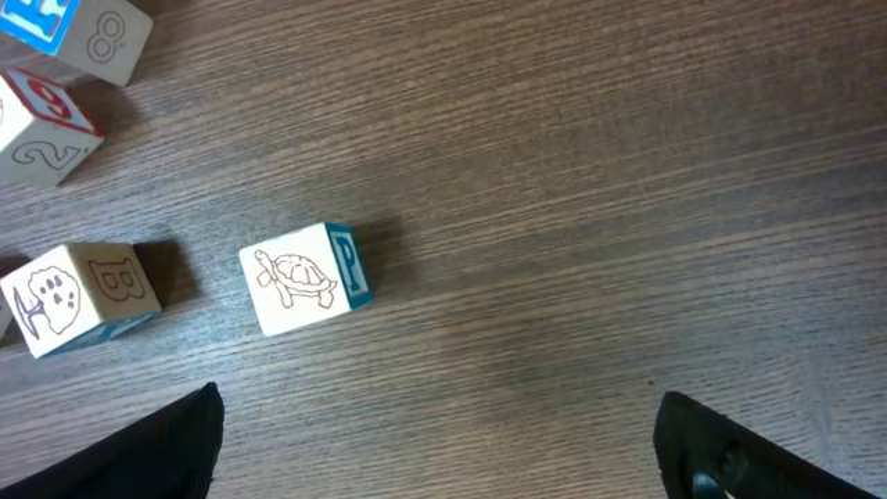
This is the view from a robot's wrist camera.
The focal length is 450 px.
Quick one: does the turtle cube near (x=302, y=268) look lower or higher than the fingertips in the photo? In the photo, the turtle cube near (x=302, y=268) appears higher than the fingertips.
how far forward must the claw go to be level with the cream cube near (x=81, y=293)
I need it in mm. Something like 57 mm.
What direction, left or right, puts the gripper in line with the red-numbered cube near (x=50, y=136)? That's left.
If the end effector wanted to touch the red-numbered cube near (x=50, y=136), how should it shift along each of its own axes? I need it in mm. Shift 142 mm left, 41 mm up and 92 mm forward.
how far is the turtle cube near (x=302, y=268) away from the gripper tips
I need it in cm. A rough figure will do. Around 7 cm to the turtle cube near (x=302, y=268).
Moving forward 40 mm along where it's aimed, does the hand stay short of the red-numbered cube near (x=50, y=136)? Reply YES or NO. YES
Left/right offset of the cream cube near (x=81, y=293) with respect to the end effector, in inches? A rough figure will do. Approximately 5 in left.
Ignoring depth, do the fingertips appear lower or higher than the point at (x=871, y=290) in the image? In the image, the fingertips appear lower than the point at (x=871, y=290).
